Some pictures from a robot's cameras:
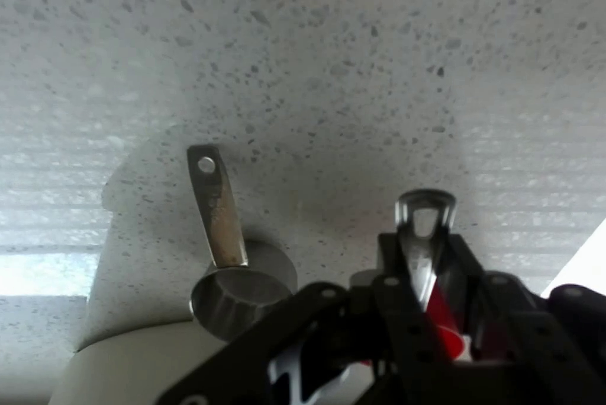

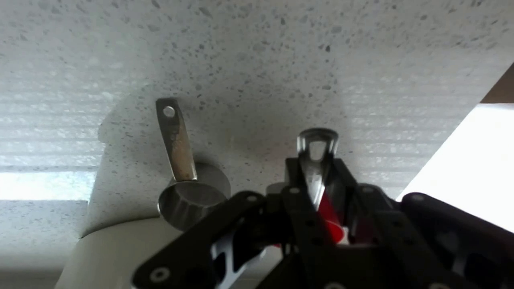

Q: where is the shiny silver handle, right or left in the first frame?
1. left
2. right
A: 1.
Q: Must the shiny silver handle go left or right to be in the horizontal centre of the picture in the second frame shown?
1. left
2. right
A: 2.
